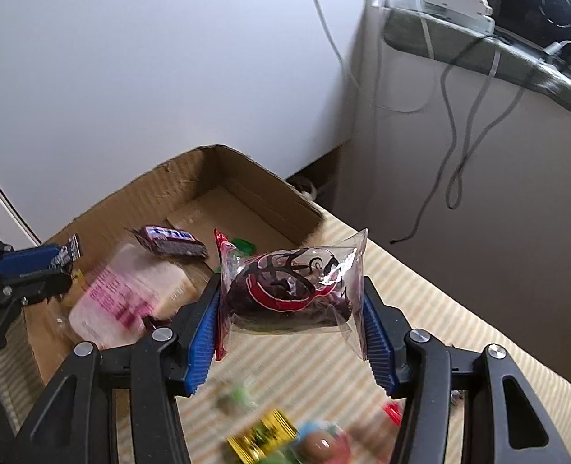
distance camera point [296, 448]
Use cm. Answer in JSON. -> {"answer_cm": 15.3}
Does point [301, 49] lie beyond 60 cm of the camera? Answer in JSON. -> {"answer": false}
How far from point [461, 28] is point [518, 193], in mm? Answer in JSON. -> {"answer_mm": 298}
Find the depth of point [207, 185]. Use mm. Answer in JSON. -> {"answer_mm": 312}
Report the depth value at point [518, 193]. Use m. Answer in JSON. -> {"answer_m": 0.362}
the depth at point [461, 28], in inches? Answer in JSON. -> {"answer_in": 11.3}
